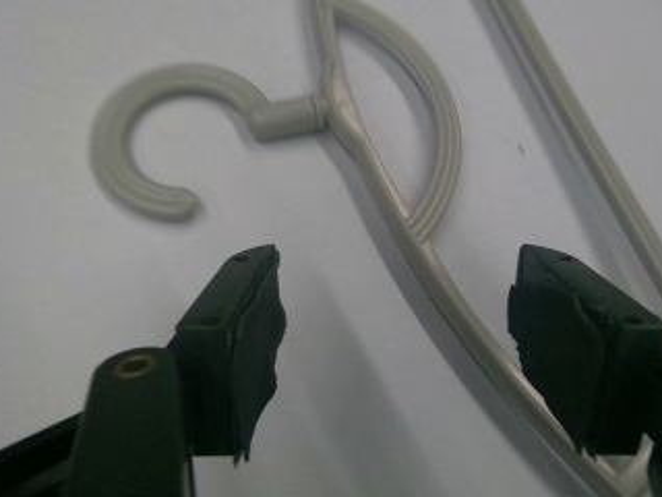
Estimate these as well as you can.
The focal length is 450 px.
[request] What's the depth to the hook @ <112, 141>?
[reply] It's roughly 16.8 centimetres from the lens.
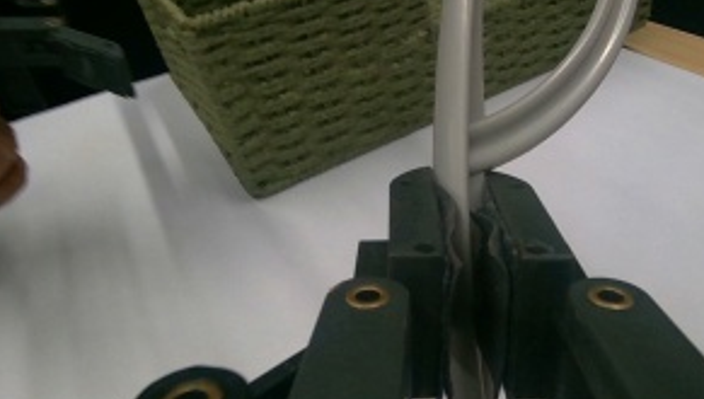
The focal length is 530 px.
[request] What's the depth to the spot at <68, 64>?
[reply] It's roughly 25.7 centimetres from the lens.
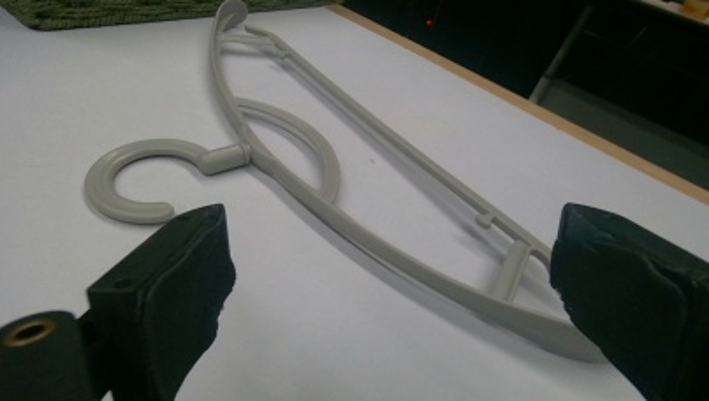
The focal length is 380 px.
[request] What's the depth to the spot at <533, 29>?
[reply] It's roughly 162.5 centimetres from the lens.
